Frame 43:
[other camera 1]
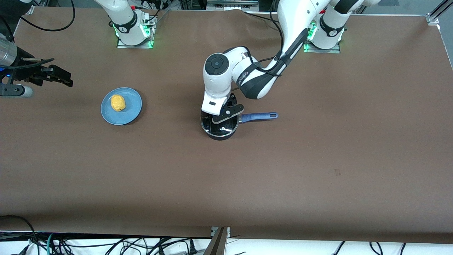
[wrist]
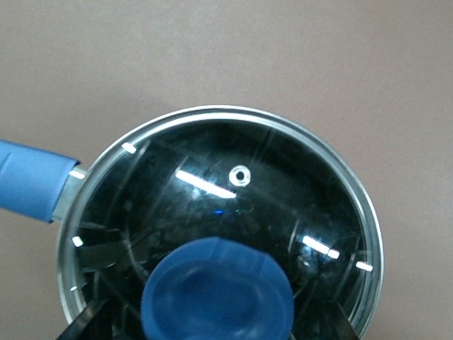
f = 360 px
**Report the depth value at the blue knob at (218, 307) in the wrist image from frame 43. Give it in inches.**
5.9 in.

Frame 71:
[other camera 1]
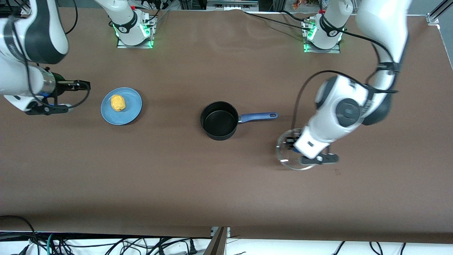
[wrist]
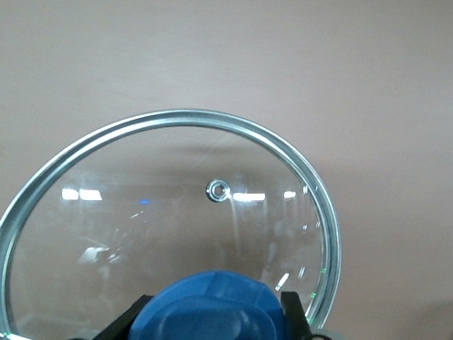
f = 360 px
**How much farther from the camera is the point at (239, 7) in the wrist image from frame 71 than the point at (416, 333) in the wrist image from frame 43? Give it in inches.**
1.6 in.

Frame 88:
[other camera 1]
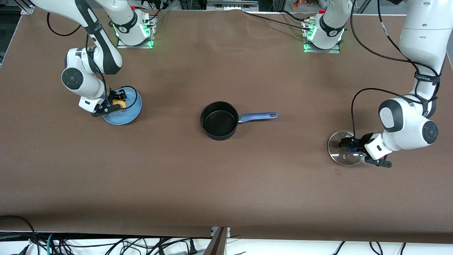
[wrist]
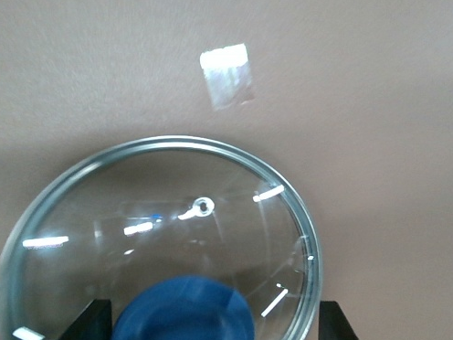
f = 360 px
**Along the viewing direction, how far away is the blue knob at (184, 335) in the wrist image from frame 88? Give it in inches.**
5.8 in.

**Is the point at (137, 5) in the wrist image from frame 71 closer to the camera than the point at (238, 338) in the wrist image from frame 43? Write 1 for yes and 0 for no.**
0

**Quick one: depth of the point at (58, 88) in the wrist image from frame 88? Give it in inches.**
6.8 in.

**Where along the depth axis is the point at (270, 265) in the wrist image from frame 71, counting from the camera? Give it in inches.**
12.2 in.

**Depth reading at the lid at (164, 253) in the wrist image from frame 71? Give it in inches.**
12.3 in.

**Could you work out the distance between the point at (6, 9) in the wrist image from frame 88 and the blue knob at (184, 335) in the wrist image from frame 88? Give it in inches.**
6.5 in.

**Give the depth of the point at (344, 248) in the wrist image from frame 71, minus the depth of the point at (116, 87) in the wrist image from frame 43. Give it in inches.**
3.1 in.

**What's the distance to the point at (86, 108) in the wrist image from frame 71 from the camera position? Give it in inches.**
12.7 in.

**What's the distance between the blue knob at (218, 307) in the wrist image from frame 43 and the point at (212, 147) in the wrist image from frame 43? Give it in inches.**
2.9 in.

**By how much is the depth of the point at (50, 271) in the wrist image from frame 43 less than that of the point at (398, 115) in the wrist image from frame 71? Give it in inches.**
2.3 in.

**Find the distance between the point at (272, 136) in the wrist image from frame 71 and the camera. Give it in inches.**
7.0 in.

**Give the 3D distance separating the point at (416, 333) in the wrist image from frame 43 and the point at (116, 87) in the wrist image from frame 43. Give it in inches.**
12.0 in.

